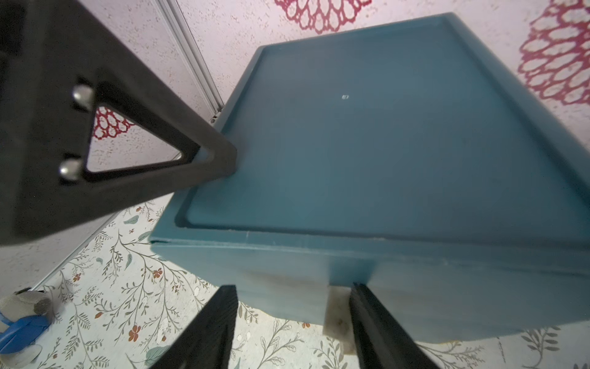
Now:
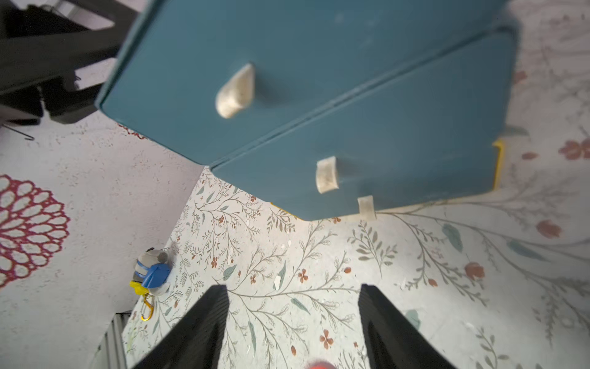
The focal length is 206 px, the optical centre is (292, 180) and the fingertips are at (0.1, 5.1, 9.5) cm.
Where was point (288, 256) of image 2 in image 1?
[244, 352]
